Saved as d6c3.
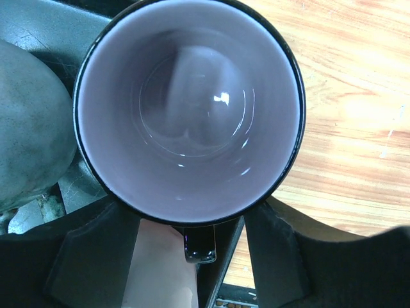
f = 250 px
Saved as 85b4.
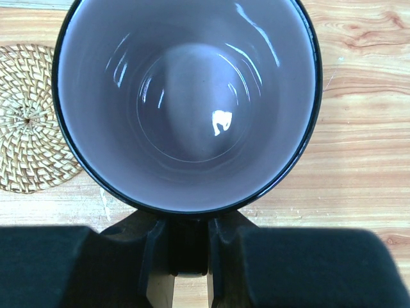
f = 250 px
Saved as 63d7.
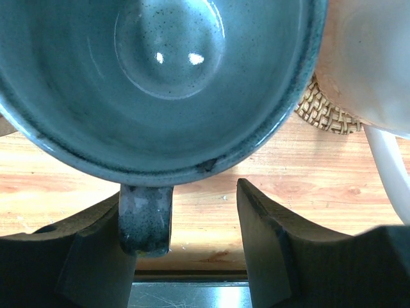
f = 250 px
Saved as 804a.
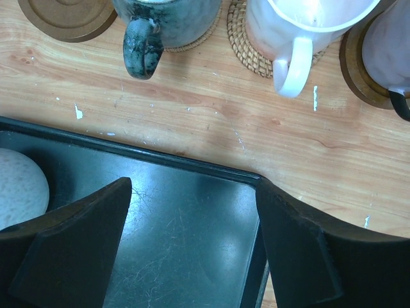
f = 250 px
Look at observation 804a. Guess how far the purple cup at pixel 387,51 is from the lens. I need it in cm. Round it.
21 centimetres
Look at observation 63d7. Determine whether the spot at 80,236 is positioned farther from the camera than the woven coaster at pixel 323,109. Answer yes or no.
No
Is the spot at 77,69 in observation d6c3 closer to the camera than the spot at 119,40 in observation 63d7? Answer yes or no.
No
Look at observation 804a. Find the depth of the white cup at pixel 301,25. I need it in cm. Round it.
17 centimetres
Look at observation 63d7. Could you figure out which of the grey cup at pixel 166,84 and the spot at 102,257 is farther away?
The grey cup at pixel 166,84
